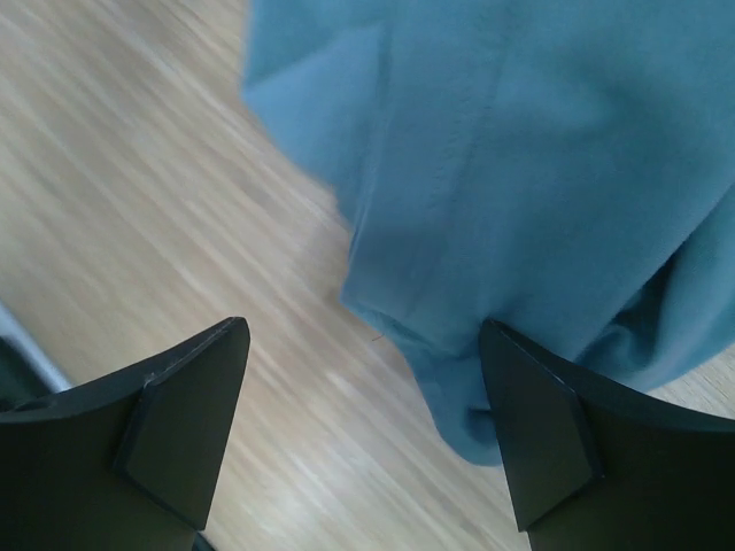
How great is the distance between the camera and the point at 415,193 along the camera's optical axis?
13.9 cm

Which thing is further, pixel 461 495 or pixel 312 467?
pixel 312 467

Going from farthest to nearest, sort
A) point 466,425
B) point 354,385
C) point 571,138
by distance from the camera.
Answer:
1. point 354,385
2. point 466,425
3. point 571,138

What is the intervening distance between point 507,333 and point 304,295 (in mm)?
83

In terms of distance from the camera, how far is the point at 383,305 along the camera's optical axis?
152 millimetres

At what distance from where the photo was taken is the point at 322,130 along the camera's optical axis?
154 millimetres

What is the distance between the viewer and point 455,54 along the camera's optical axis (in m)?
0.13

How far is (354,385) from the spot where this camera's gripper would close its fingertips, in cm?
3.7

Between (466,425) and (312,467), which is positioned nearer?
(466,425)

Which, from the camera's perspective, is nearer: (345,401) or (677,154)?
(677,154)

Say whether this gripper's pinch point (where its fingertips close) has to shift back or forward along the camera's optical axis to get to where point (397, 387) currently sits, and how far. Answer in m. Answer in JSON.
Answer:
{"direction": "forward", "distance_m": 0.021}

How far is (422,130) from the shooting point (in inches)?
5.32

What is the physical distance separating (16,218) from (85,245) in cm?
4.9

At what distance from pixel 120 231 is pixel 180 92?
0.231ft

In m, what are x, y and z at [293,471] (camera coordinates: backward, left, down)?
(-0.195, 0.033, 0.085)

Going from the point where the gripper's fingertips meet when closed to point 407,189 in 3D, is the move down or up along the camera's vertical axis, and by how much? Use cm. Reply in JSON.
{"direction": "up", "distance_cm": 4.4}

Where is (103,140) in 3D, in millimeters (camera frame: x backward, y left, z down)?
(-200, 119, -60)

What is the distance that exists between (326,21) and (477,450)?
0.15 m

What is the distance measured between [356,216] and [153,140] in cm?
10.1

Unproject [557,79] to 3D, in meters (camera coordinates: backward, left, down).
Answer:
(-0.120, -0.051, -0.052)

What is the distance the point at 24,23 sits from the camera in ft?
0.67

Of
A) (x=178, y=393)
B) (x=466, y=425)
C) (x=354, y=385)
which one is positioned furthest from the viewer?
(x=354, y=385)

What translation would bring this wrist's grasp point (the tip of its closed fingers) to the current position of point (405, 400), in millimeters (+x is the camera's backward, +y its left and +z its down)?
(-21, -17, 29)

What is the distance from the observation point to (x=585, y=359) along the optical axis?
0.14m

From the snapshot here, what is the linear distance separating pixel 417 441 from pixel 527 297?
0.243ft

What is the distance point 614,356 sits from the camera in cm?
13.1

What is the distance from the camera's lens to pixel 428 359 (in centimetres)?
15.6
